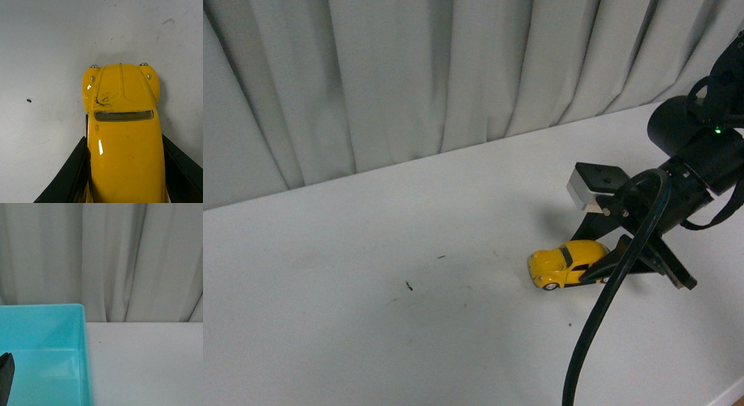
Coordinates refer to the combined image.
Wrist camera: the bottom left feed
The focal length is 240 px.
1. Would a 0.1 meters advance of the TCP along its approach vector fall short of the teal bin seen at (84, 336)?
yes
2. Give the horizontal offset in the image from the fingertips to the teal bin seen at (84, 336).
left: 0.008 meters
